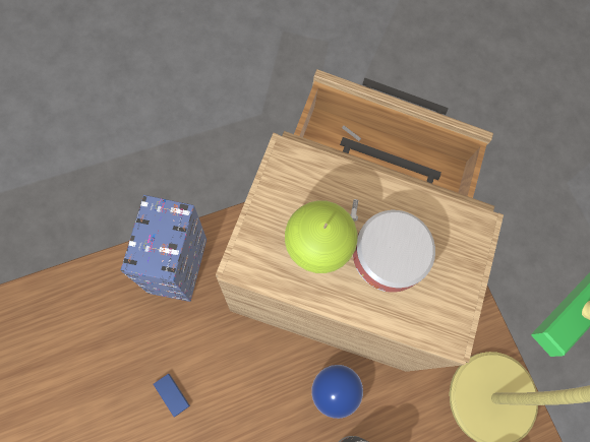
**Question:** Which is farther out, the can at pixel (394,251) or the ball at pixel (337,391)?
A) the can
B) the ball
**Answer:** B) the ball

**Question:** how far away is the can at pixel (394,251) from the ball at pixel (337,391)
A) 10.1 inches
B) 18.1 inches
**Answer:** A) 10.1 inches

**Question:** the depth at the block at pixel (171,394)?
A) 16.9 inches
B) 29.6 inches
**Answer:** B) 29.6 inches

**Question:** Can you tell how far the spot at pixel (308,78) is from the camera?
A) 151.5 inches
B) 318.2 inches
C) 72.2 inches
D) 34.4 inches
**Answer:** C) 72.2 inches

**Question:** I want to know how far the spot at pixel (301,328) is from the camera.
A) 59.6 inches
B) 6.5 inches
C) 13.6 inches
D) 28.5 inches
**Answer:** D) 28.5 inches

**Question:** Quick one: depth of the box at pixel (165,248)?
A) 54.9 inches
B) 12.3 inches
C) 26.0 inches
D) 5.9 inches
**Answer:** C) 26.0 inches

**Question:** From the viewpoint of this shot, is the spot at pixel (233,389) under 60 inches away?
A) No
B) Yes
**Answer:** B) Yes

